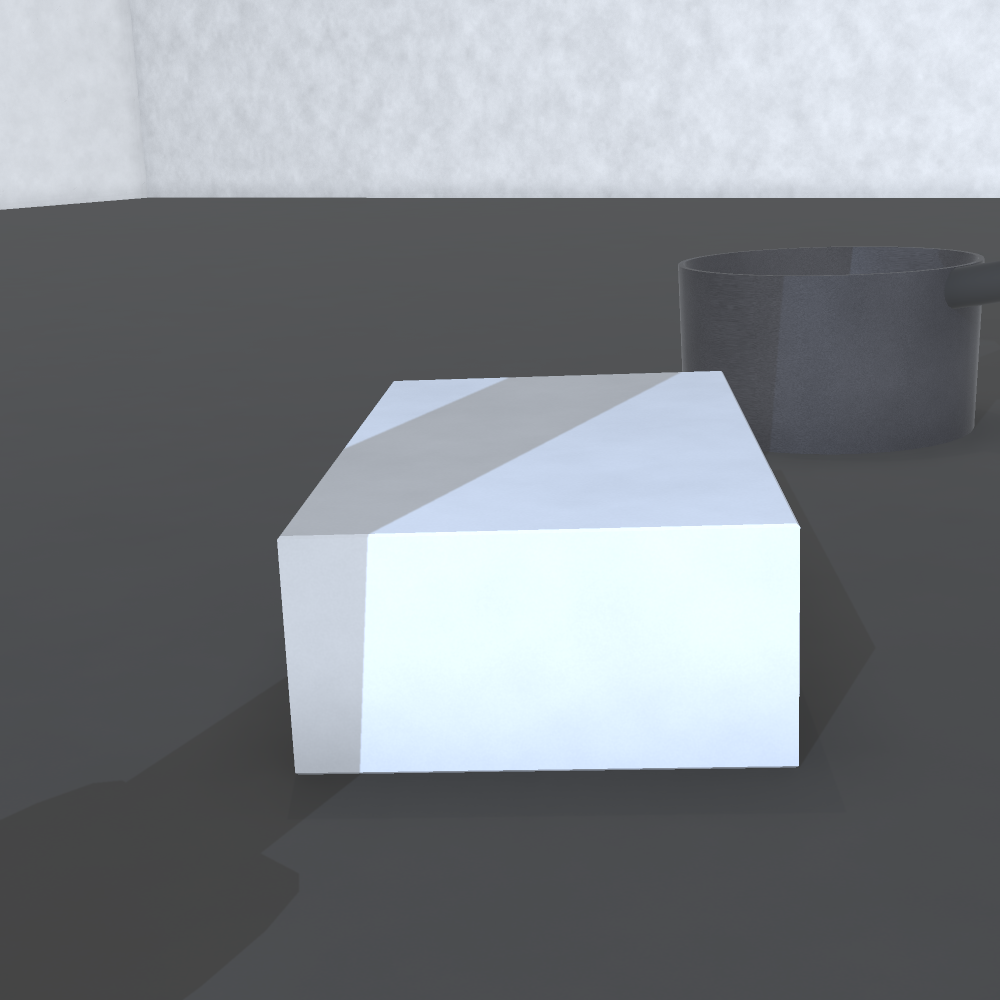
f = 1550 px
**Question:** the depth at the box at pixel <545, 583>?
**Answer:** I'd estimate 0.428 m.

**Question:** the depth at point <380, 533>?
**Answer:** I'd estimate 0.429 m.

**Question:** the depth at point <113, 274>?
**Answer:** I'd estimate 2.047 m.

